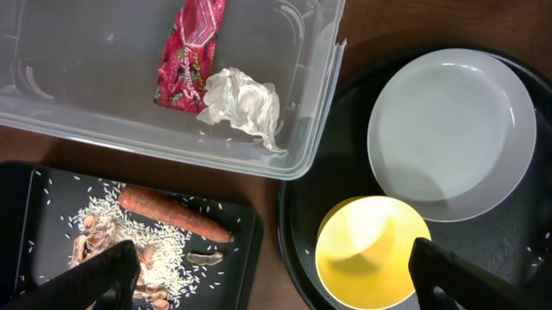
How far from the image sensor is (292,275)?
0.314 metres

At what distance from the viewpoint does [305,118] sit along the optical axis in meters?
0.243

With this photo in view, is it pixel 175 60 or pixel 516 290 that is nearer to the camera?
pixel 516 290

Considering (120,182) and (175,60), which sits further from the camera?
(120,182)

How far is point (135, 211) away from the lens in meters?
0.286

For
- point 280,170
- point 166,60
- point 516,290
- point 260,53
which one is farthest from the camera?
point 260,53

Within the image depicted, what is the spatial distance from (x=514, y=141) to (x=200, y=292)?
15.88 inches

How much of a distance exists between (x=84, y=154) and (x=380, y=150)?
0.329 m

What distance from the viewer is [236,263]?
0.323 meters

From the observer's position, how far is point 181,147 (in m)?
0.300

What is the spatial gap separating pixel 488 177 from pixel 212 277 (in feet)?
1.124

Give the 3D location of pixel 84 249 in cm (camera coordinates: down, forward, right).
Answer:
(10.4, 30.8, -21.4)

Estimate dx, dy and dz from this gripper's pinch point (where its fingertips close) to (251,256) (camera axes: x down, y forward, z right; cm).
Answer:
(8.3, 22.8, -2.8)

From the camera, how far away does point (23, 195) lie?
0.302 meters

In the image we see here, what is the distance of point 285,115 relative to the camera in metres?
0.309

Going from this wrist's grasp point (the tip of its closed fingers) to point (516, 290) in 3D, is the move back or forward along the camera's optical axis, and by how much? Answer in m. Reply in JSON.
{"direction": "back", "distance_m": 0.034}

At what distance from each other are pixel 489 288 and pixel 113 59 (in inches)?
13.68

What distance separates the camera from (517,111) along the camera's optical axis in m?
0.313

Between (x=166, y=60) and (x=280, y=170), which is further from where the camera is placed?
(x=166, y=60)

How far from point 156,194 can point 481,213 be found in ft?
1.192

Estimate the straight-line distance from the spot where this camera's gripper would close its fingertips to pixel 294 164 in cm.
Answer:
13.1

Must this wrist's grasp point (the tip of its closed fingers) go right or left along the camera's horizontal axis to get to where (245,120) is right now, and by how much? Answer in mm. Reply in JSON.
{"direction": "left", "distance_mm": 30}

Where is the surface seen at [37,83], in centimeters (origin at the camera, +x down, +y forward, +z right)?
(-7.6, 29.3, -25.2)

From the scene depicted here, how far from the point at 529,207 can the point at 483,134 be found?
0.109 m

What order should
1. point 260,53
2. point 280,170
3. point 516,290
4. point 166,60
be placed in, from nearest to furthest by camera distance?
point 516,290 → point 280,170 → point 166,60 → point 260,53

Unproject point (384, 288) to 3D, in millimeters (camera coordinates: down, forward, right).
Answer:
(145, 302, 117)

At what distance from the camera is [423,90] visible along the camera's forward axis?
1.023 ft
